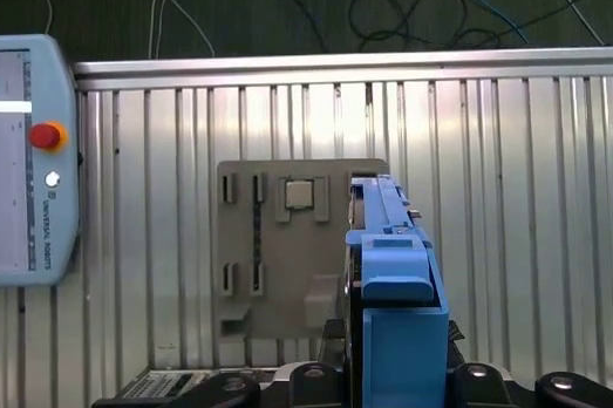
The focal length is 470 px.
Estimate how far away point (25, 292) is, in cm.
57.1
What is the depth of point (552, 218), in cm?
58.4
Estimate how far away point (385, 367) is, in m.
0.11
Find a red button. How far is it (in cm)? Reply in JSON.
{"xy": [47, 134], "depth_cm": 52.3}
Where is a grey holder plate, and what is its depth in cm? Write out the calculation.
Position in the image: (279, 274)
Edges: (299, 337), (302, 161)
Size in the image = √((302 − 299)² + (337 − 161)²) = 176 px
True size ≈ 21.4 cm
Distance = focal length × true size ÷ size in the image = 470 × 21.4 ÷ 176 = 57.1 cm
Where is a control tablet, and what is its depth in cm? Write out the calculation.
Position in the image: (14, 169)
Edges: (32, 34), (32, 284)
Size in the image = 284 − 34 = 250 px
True size ≈ 29.3 cm
Distance = focal length × true size ÷ size in the image = 470 × 29.3 ÷ 250 = 55.1 cm
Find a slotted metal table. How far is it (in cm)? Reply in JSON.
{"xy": [547, 228], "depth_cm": 58.3}
